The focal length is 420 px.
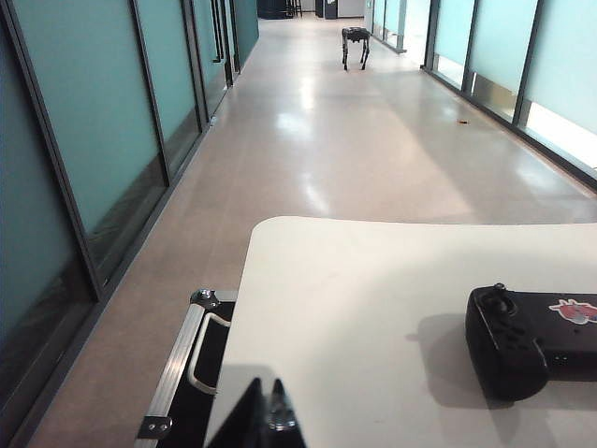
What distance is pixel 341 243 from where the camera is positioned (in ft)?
1.771

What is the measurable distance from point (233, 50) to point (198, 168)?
2564 mm

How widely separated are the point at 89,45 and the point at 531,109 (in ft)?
9.156

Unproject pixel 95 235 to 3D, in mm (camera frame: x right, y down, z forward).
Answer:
(-726, 40, 1545)

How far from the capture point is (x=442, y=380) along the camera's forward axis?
1.164 ft

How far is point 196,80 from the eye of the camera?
9.994 feet

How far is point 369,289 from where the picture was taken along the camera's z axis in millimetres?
459

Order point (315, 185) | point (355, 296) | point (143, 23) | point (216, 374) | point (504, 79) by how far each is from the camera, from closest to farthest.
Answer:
point (216, 374) < point (355, 296) < point (143, 23) < point (315, 185) < point (504, 79)

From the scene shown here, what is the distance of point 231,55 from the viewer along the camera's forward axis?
454.3 centimetres

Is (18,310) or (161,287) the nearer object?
(18,310)

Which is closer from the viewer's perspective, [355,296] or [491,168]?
[355,296]

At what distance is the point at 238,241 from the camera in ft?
6.161

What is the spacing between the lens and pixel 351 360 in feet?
1.227

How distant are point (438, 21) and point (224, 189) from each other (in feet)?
11.860

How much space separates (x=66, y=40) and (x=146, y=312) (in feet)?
3.012

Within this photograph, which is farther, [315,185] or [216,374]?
[315,185]

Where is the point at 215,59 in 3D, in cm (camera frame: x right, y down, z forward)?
(-70.6, -140.7, 365.5)

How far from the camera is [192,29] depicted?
9.624 ft

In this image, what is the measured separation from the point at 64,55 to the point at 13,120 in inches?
14.42

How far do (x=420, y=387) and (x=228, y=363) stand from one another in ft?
0.539

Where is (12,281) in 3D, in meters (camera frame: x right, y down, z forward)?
(-0.705, 0.141, 1.065)

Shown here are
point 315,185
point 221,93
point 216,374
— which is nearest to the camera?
point 216,374

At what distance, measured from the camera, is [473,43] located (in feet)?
12.288
